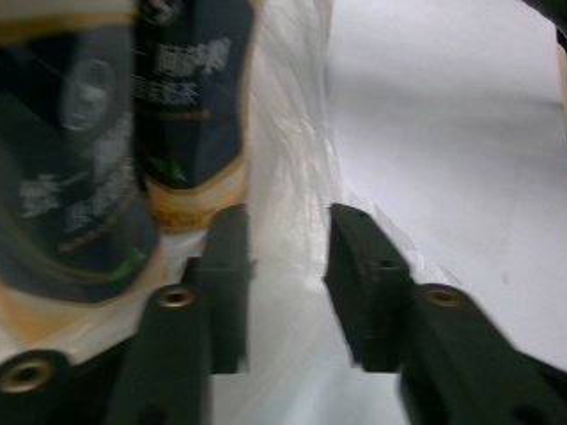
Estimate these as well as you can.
[INFO] bottles pixel: column 36, row 177
[INFO] the spot at pixel column 300, row 326 distance from viewpoint (inches): 6
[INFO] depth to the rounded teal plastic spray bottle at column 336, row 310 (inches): not in this picture
